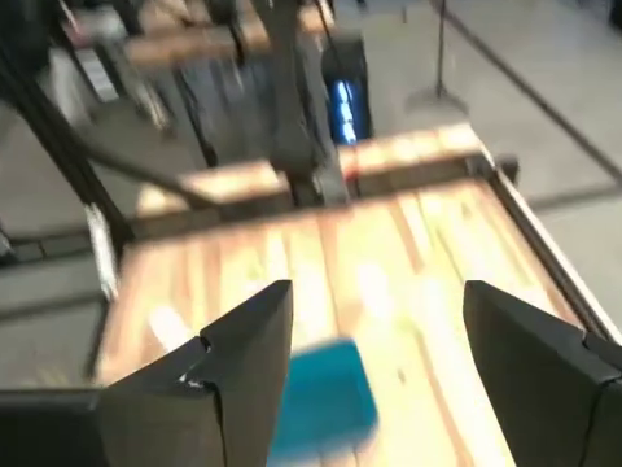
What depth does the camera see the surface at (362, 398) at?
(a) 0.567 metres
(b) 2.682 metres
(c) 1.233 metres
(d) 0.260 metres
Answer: (a)
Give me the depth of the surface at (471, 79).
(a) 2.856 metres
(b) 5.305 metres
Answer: (a)
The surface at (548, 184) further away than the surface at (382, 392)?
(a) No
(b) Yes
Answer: (b)
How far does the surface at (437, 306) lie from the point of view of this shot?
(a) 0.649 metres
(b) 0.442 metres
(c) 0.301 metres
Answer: (a)
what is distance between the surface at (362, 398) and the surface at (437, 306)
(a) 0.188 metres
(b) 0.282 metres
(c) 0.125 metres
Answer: (a)
